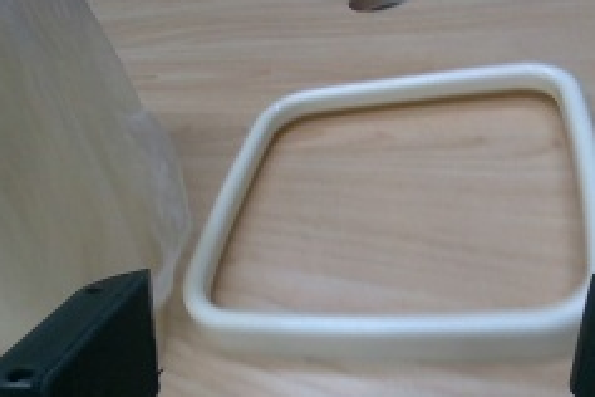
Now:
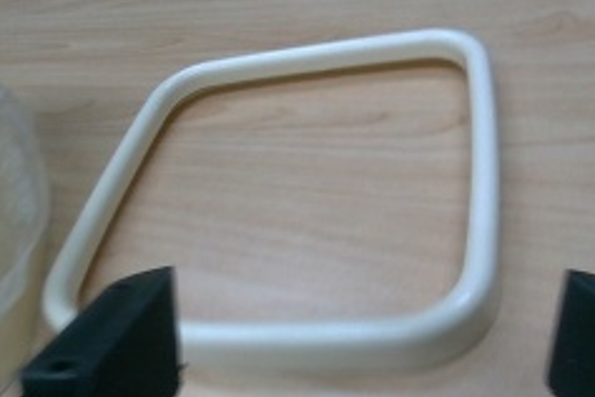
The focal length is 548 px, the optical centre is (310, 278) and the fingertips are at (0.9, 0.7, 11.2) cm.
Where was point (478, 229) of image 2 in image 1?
out of view
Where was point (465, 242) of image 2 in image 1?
[584, 249]
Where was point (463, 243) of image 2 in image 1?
[580, 250]
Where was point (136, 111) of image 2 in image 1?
[245, 134]
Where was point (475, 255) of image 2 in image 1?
out of view
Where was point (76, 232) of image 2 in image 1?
[204, 241]
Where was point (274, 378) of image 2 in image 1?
[411, 365]
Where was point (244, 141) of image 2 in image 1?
[347, 162]
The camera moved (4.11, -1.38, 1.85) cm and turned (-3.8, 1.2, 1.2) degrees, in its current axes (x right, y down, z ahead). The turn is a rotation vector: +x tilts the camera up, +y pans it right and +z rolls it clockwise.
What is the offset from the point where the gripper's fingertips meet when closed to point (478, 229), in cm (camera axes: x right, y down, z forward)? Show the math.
Same point in image 1: out of view, so can't triangulate
Depth by eye: about 17.3 cm
Right of the camera = (x - centre x) * depth / focal length = (478 - 310) * 17.3 / 548 = 5.3 cm
Down from the camera = (y - centre y) * depth / focal length = (229 - 278) * 17.3 / 548 = -1.5 cm
From the fingertips = (right, down, depth) - fingertips = (5.3, -1.5, 17.3) - (0.9, 0.7, 11.2) = (4.4, -2.2, 6.1) cm
Between the fingers? no
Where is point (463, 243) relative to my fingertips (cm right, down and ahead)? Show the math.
Same point in image 1: (580, 250)
Lens distortion: small
With the camera's turn undone = (580, 250) rotated by (3.8, -1.2, -1.2) degrees = (566, 208)
Parallax in x = 566 - 463 = 103 px
Pixels from centre = 566 - 310 = 256 px
Depth = (focal length * move right - pixels from centre * move ahead) / parallax = (548 * 4.11 - 256 * 1.85) / 103 = (2252.28 - 473.6) / 103 = 1778.68 / 103 = 17.3 cm
Right of the camera = (x - centre x) * depth / focal length = (463 - 310) * 17.3 / 548 = 4.8 cm
Down from the camera = (y - centre y) * depth / focal length = (243 - 278) * 17.3 / 548 = -1.1 cm
From the fingertips = (right, down, depth) - fingertips = (4.8, -1.1, 17.3) - (0.9, 0.7, 11.2) = (3.9, -1.8, 6.1) cm
Between the fingers? no
